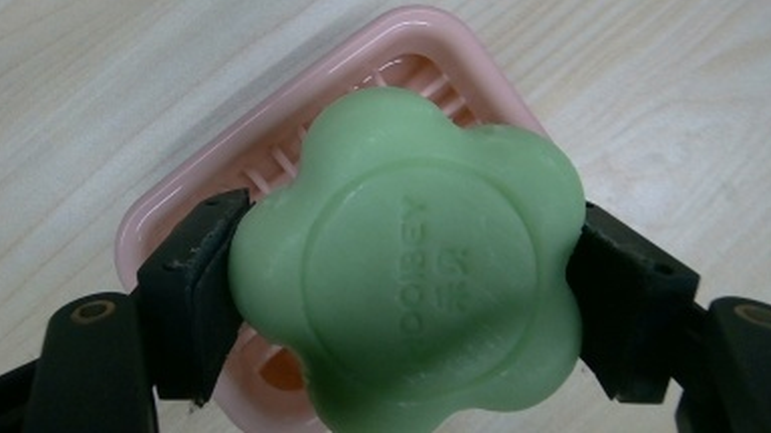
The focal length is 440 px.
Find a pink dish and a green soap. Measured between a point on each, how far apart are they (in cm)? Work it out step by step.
Pink dish: at (415, 51), depth ≈ 13.4 cm
Green soap: at (399, 256), depth ≈ 7.0 cm
Gap in the image plane ≈ 5.5 cm
Depth gap = 13.4 − 7.0 = 6.4 cm
Total distance = √(gap in the image plane² + depth gap²) = √(5.5² + 6.4²) = 8.4 cm
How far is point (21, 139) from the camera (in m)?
0.149
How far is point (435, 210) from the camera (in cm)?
7.0
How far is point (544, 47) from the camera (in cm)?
15.8
